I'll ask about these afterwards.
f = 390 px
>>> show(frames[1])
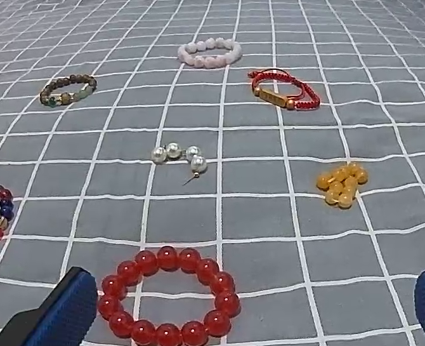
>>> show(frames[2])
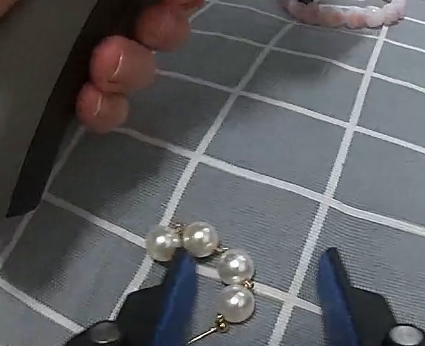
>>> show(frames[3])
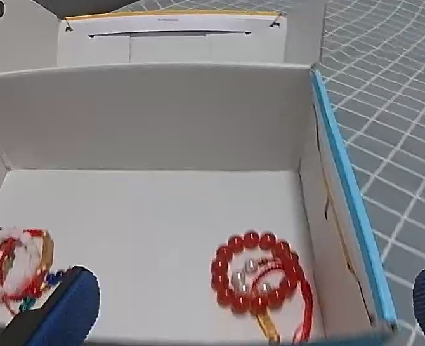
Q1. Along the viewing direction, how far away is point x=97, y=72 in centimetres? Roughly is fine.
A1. 32 centimeters

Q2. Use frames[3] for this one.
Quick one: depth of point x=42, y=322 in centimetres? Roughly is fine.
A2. 8 centimeters

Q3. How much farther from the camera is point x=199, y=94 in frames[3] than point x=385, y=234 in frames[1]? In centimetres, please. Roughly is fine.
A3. 11 centimeters

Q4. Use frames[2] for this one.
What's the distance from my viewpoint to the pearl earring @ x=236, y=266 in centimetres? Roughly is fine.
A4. 11 centimeters

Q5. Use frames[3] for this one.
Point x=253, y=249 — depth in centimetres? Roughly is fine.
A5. 32 centimeters

